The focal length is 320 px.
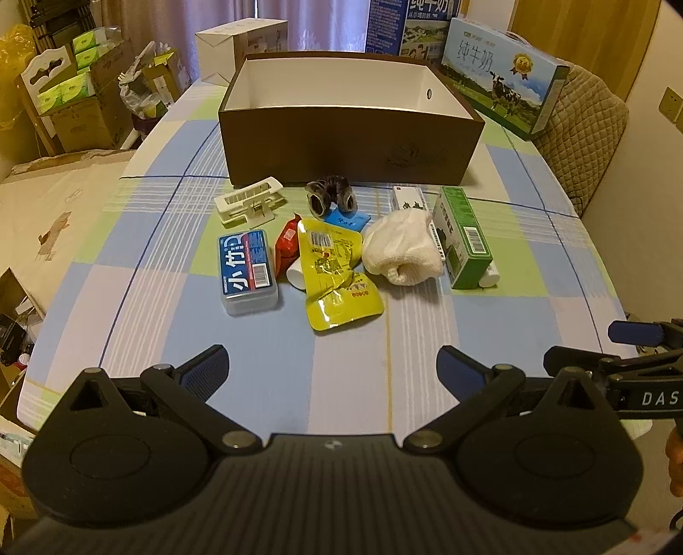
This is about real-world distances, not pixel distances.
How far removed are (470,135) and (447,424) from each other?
41.5 centimetres

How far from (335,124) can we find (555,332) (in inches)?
14.54

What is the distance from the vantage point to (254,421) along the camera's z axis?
0.249 meters

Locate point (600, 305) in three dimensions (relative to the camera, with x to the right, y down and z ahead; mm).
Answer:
(388, 50, 341)

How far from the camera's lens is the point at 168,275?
0.331 metres

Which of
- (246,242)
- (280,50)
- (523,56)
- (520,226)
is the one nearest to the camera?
(246,242)

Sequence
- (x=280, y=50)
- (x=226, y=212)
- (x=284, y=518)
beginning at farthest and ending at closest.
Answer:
(x=280, y=50)
(x=226, y=212)
(x=284, y=518)

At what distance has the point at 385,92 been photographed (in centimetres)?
55.0

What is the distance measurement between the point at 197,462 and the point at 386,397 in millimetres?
245

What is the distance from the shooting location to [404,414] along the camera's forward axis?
0.858 feet

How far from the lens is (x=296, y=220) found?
33.6 centimetres

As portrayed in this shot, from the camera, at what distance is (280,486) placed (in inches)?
1.83

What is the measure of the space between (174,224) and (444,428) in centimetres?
40.3

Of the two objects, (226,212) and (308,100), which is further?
(308,100)

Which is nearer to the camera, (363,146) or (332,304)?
(332,304)

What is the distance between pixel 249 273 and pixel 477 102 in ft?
2.188

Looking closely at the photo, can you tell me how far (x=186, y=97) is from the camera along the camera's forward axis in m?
0.586

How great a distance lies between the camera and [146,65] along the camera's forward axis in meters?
0.868

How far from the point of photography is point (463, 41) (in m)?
0.548

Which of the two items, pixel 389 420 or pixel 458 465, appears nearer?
pixel 458 465

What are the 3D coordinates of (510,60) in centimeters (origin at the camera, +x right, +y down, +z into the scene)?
(37.7, -45.0, 48.9)

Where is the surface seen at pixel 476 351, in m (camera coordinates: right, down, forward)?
(0.149, 0.082, 0.301)

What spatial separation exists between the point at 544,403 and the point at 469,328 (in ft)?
0.883
